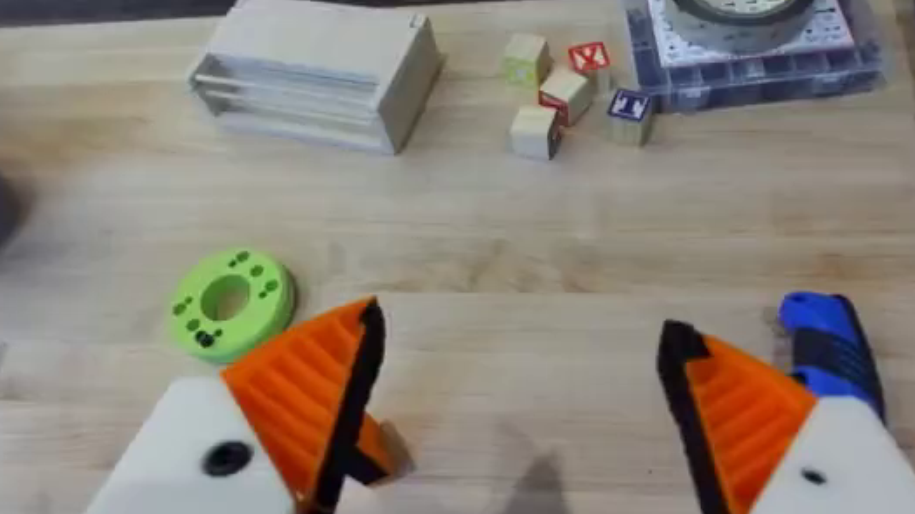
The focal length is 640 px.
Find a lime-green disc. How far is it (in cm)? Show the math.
Location: (236, 293)
Endpoints: (175, 337), (285, 269)
Apparent size = sqrt((285 - 175)^2 + (337 - 269)^2) = 129 px
Real size ≈ 8.9 cm
Distance from the camera = focal length * real size / apparent size = 640 * 8.9 / 129 = 44.2 cm
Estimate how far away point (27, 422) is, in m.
0.454
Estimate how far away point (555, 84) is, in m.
0.507
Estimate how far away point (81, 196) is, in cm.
55.2
